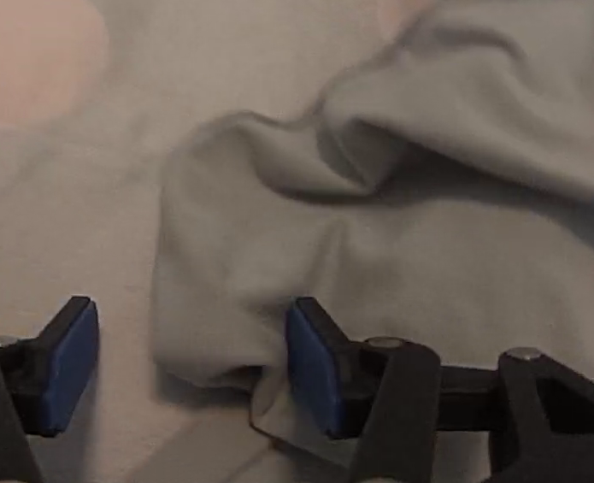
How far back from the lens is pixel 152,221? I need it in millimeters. 191 mm
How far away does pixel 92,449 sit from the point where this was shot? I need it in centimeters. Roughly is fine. 16 cm
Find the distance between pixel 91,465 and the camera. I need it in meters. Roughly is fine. 0.16 m
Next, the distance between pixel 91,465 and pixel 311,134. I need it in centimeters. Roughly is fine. 11 cm
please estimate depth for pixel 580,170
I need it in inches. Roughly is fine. 6 in
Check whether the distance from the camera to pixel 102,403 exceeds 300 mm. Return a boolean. False
